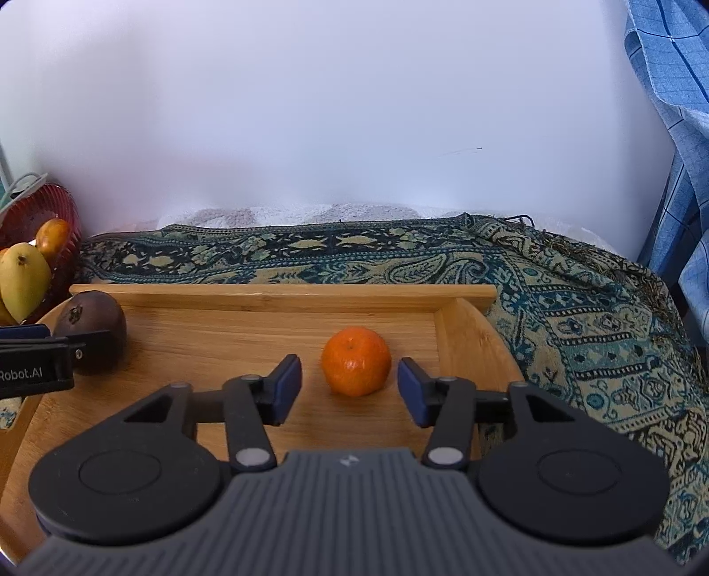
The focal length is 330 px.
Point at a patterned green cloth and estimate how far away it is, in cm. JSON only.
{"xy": [576, 336], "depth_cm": 20.2}
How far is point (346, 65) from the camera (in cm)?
30.2
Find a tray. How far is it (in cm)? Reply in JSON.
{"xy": [265, 328], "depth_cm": 21.6}
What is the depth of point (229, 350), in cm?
20.3
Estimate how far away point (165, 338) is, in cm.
21.2
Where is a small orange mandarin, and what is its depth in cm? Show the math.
Pixel: (355, 360)
Edges: (356, 326), (356, 397)
Size in pixels = 397 - 326 = 71 px
Actual size ~ 3.8 cm
Depth = focal length * actual size / size in pixels = 330 * 3.8 / 71 = 17.7 cm
